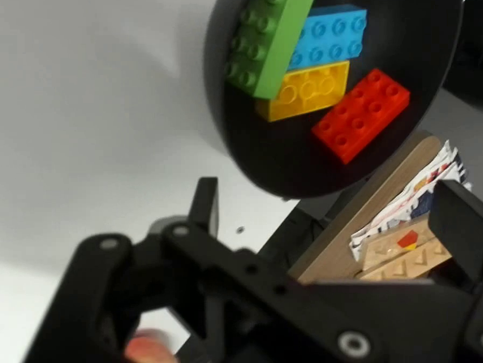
Query: If pixels are streamed from the bottom row upward, does the red block seen at (361, 116) arrive after the blue block seen at (333, 36)?
Result: no
Query: Would a right-to-left scan of this photo reach the red block seen at (361, 116) before the green block seen at (277, 45)?
Result: yes
Query: Turning the picture a quarter turn clockwise, is the green block seen at (277, 45) then below or above the red block seen at (361, 116)?
Result: above
